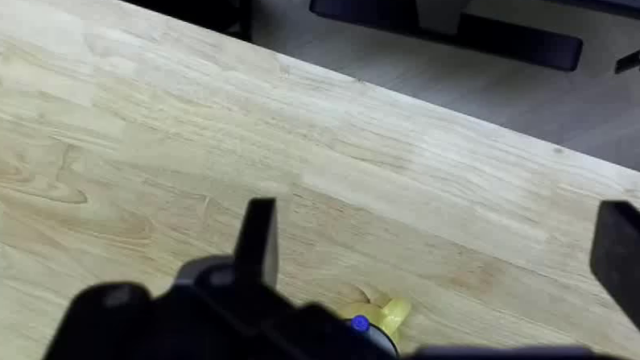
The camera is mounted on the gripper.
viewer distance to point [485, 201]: 0.655 metres
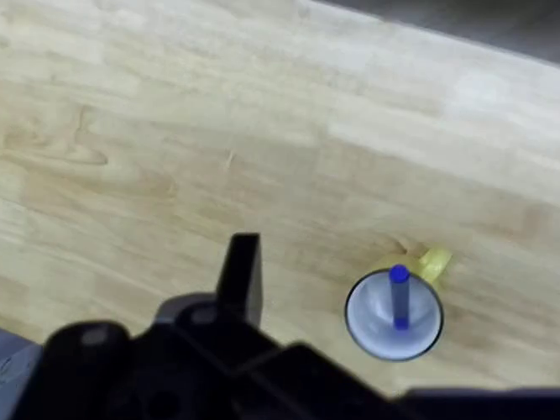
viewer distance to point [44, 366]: 0.104 metres
